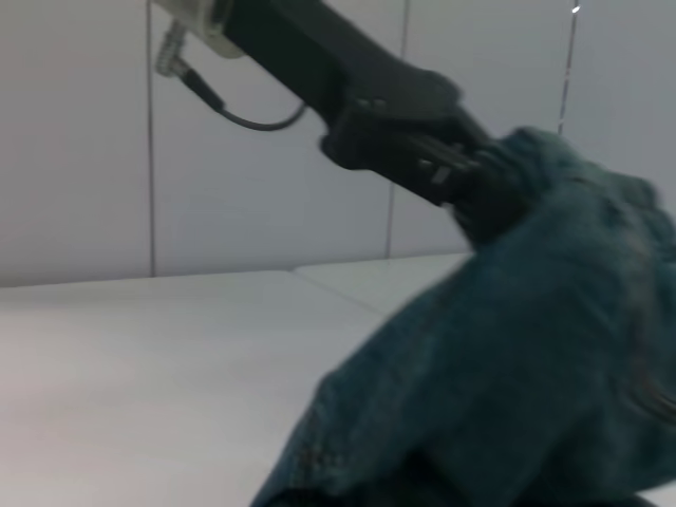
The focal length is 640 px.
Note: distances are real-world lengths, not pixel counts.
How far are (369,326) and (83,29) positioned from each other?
0.48 metres

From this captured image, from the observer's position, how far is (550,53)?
1.16 meters

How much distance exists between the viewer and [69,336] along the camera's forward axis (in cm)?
63.8

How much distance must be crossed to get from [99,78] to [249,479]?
1.874 feet

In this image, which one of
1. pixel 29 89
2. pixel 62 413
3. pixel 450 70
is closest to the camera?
pixel 62 413

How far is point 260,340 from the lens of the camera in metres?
0.66

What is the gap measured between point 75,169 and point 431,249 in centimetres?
60.5

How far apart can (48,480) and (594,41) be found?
113.8 centimetres

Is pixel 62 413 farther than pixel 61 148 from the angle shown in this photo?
No

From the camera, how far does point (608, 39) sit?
115.6cm

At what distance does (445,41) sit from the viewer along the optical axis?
1031 millimetres

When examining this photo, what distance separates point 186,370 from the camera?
573mm

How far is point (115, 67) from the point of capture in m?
0.79

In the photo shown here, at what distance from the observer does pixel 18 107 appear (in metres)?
0.75

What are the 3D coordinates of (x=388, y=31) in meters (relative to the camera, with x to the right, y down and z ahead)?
(0.065, -0.339, 0.972)

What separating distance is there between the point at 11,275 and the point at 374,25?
23.87 inches

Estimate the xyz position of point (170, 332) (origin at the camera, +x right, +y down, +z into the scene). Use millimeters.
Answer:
(-182, 80, 669)

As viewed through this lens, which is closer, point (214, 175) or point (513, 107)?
point (214, 175)

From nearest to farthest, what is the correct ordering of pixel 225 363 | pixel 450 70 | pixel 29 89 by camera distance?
pixel 225 363
pixel 29 89
pixel 450 70

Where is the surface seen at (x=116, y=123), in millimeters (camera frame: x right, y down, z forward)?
(-287, -166, 811)

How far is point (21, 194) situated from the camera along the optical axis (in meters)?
0.78

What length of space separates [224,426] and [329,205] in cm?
57.1

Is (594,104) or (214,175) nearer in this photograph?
(214,175)
